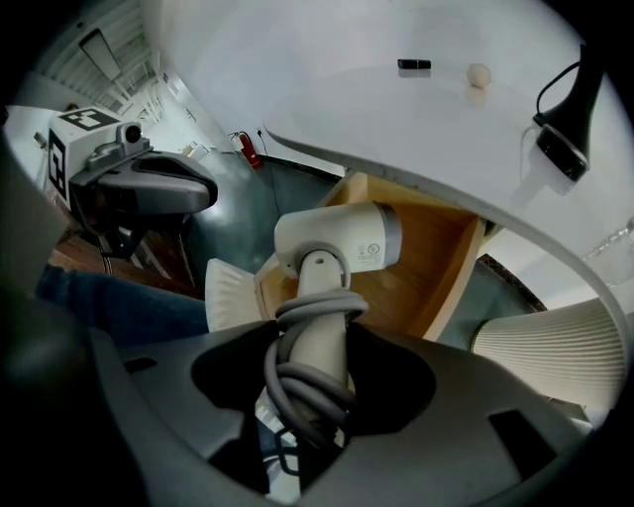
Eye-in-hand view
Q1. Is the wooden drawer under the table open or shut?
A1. It's open.

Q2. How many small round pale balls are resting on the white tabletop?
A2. There is one small round pale ball on the tabletop.

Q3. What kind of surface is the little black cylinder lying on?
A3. It is lying on a smooth, shiny white tabletop.

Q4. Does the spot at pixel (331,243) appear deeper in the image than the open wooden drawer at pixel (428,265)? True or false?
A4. False.

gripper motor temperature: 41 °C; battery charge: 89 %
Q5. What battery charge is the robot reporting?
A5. The robot is reporting a battery charge of 89 %.

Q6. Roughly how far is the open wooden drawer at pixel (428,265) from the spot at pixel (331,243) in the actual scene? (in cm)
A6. 22.9 centimeters.

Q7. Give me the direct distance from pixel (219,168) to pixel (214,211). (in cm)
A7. 124.2 centimeters.

